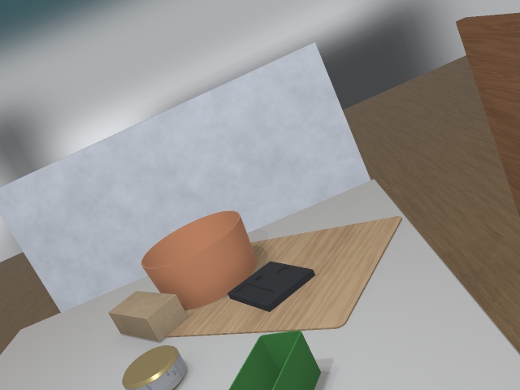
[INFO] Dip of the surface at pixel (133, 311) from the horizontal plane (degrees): 1
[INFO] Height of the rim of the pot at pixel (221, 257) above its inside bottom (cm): 9.0
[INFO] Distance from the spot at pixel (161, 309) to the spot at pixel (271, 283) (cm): 18.5
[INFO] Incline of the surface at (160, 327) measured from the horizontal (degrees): 90
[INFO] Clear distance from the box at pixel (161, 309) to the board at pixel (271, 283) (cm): 7.8
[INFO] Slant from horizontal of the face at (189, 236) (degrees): 85
